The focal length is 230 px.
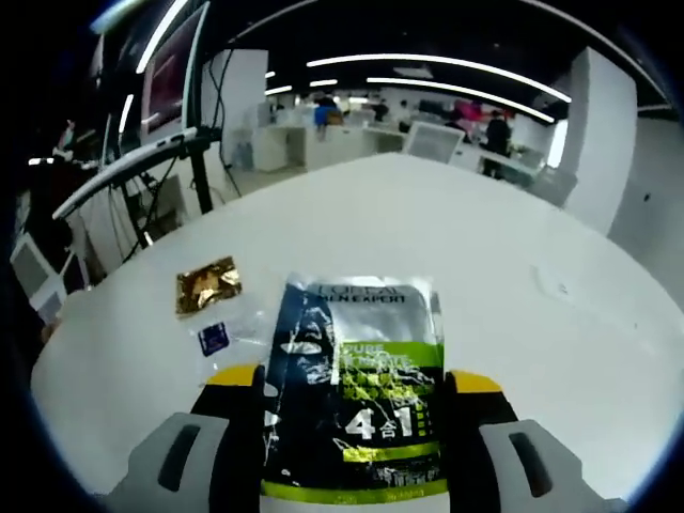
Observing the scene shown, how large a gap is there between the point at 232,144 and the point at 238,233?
3.490 meters

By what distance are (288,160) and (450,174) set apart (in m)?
3.005

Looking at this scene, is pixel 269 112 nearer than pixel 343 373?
No

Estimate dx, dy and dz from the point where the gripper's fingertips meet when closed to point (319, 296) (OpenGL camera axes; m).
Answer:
(-0.038, 0.034, -0.034)

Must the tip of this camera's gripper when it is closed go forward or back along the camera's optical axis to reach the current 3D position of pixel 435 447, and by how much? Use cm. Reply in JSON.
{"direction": "back", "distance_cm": 5.5}

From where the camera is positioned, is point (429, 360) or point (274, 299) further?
point (274, 299)

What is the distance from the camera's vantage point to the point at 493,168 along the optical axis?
1.811 meters

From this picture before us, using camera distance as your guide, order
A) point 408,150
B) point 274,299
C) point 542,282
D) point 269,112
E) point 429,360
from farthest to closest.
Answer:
point 269,112, point 408,150, point 542,282, point 274,299, point 429,360

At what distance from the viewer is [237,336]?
13.3 cm

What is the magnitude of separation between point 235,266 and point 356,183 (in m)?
0.282

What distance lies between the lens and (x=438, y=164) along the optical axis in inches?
26.05

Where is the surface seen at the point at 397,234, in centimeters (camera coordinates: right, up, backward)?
(4.5, 3.6, -25.0)

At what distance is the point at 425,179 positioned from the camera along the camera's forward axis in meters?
0.472

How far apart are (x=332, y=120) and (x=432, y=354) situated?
8.811 feet

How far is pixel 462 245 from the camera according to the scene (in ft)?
0.796

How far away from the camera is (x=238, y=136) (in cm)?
266.5

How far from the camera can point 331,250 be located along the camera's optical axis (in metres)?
0.218

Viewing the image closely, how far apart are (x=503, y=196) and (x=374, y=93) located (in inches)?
151.11

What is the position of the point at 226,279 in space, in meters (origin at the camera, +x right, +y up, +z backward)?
(-0.113, -0.011, -0.173)

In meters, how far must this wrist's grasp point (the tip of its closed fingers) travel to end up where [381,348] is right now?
0.007

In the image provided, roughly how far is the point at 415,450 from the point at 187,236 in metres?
0.314

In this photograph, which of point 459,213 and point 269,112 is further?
point 269,112

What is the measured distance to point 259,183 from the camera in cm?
249.3

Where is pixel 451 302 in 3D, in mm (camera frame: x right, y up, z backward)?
(76, -29, -170)

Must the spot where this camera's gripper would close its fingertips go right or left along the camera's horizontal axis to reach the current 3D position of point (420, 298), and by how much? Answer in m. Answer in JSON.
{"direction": "right", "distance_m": 0.037}

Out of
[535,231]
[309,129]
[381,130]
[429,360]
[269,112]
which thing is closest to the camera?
[429,360]

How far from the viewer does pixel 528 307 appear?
0.166 meters
